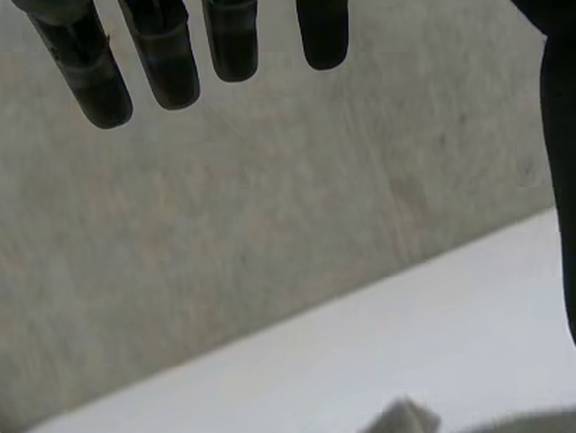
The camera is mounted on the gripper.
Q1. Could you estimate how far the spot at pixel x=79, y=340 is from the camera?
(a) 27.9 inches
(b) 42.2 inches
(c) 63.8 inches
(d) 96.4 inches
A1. (a)

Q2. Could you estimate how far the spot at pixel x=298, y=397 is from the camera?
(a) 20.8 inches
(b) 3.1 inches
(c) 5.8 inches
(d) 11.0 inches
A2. (a)

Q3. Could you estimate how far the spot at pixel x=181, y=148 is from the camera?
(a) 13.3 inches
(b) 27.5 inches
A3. (b)

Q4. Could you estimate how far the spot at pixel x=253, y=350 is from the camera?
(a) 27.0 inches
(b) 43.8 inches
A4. (a)

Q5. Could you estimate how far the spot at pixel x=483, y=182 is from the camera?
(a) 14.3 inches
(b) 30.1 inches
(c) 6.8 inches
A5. (b)

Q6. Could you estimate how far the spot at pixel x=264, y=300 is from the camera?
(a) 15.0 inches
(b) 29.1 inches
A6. (b)

